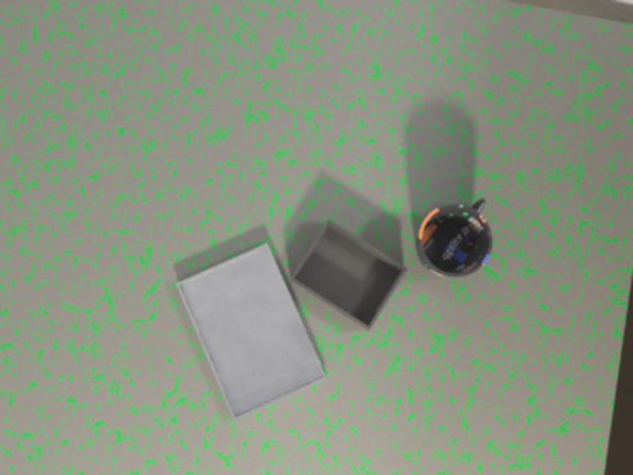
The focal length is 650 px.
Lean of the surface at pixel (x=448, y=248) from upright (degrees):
90
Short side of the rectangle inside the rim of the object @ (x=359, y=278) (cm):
9
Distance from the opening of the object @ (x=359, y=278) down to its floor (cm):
4
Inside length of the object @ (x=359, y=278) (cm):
12
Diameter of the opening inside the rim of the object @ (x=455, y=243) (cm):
9
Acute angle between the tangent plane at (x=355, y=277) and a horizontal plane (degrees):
0
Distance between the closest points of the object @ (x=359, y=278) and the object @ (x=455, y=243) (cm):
2
